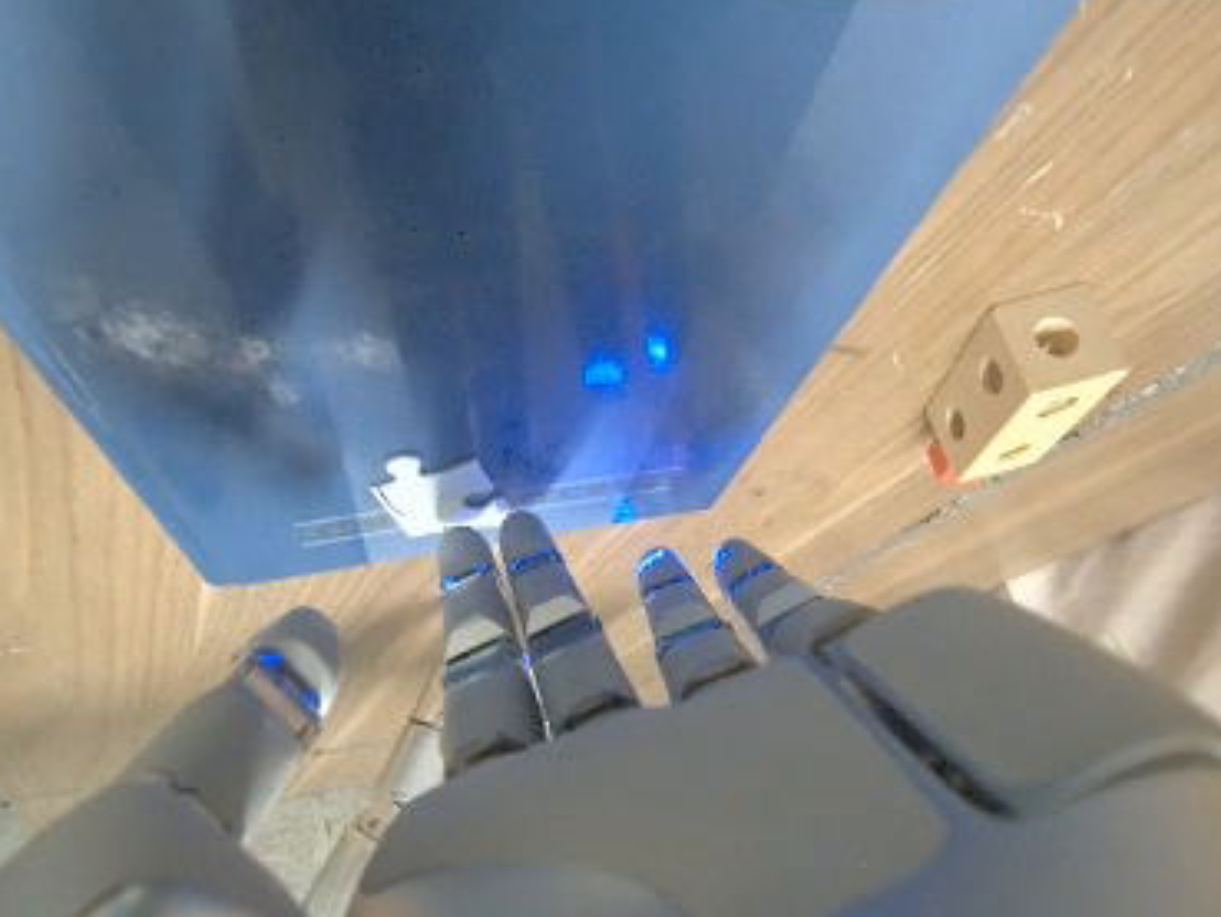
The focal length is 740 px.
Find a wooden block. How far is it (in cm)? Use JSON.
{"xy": [1040, 365], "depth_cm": 21.6}
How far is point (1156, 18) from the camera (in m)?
0.143
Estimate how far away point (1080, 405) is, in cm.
22.8
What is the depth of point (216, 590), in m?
0.274
